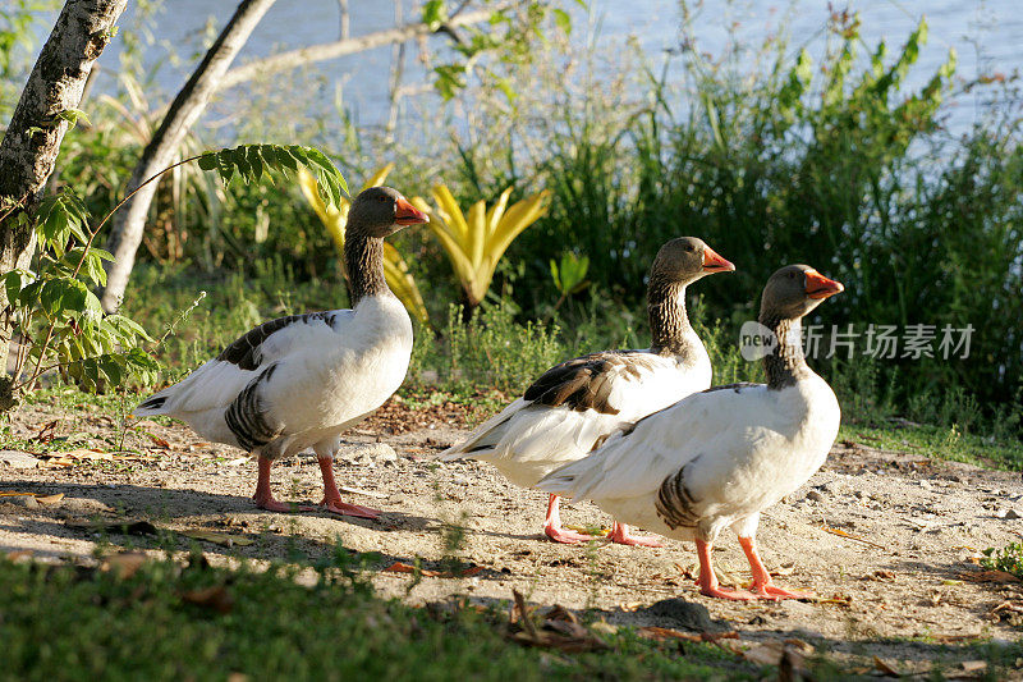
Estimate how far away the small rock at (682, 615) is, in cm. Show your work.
Endpoints: (652, 604), (727, 628)
Actual size: about 29.8 cm
Apparent size = sqrt((727 - 652)^2 + (628 - 604)^2) = 79 px
Focal length: about 1980 px
Depth = focal length * actual size / apparent size = 1980 * 29.8 / 79 = 746.9 cm
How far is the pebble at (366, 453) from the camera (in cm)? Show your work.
Endpoints: (335, 458), (396, 452)
Actual size: about 37.5 cm
Apparent size = sqrt((396 - 335)^2 + (458 - 452)^2) = 61 px
Depth = focal length * actual size / apparent size = 1980 * 37.5 / 61 = 1217.2 cm
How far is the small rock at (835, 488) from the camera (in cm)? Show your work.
Endpoints: (818, 488), (848, 488)
Actual size: about 18.2 cm
Apparent size = 848 - 818 = 30 px
Depth = focal length * actual size / apparent size = 1980 * 18.2 / 30 = 1201.2 cm
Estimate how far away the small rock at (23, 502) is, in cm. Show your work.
Endpoints: (2, 499), (39, 504)
Actual size: about 16.9 cm
Apparent size = sqrt((39 - 2)^2 + (504 - 499)^2) = 37 px
Depth = focal length * actual size / apparent size = 1980 * 16.9 / 37 = 904.4 cm
